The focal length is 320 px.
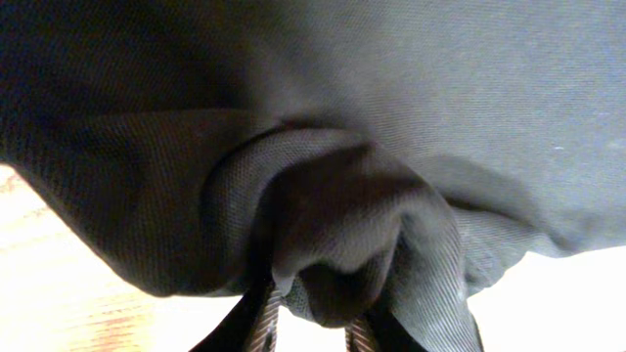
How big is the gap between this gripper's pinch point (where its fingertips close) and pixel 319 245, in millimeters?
21

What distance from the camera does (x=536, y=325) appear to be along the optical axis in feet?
0.71

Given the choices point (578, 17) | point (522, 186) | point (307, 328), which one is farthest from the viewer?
point (307, 328)

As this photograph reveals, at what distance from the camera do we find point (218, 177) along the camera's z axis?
0.09 metres

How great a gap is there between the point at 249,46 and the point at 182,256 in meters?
0.06

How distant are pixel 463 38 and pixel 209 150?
0.274 feet

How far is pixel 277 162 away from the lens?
96mm

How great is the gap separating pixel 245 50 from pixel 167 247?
0.06 meters

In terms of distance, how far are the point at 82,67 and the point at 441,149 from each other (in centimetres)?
11.7

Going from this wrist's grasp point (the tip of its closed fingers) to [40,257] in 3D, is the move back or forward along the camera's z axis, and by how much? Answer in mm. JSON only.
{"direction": "forward", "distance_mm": 19}

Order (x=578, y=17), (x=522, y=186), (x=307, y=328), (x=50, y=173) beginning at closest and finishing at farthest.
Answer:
(x=50, y=173), (x=578, y=17), (x=522, y=186), (x=307, y=328)

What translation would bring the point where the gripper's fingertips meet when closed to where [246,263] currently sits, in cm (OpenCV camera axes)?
(-2.0, -0.7, 0.4)

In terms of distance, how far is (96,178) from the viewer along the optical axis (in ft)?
0.27

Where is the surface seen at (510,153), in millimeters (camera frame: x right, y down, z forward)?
(77, -9, 124)

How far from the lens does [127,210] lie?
8.3cm

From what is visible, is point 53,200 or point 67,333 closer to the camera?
point 53,200

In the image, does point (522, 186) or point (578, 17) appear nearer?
point (578, 17)

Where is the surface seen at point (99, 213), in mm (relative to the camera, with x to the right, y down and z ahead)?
(-55, 9, 81)

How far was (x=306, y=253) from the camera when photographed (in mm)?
84

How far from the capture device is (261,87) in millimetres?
95

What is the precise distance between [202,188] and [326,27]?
0.186ft

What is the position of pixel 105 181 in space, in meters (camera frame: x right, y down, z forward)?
(-0.055, 0.001, 0.083)

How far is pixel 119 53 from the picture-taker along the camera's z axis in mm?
85

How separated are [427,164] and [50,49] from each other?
12.1 centimetres

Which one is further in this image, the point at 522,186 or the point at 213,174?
the point at 522,186

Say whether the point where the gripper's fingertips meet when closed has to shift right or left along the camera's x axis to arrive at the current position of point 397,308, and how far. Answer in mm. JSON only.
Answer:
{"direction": "right", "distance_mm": 26}

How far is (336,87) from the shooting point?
0.10 metres
